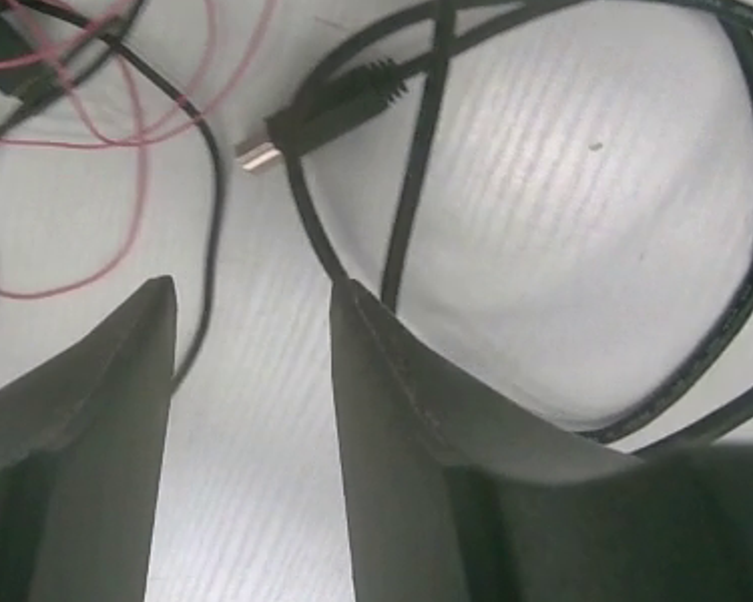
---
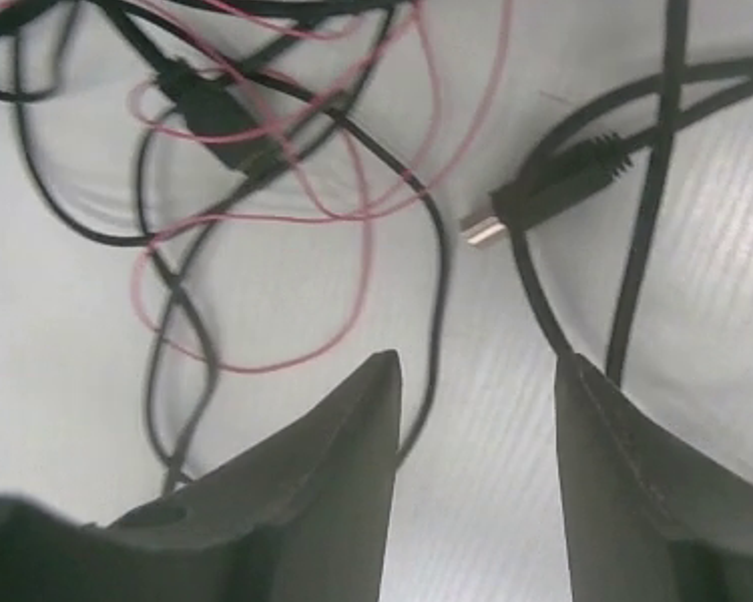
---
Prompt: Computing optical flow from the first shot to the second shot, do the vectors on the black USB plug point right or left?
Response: right

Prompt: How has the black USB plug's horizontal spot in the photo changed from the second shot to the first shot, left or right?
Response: left

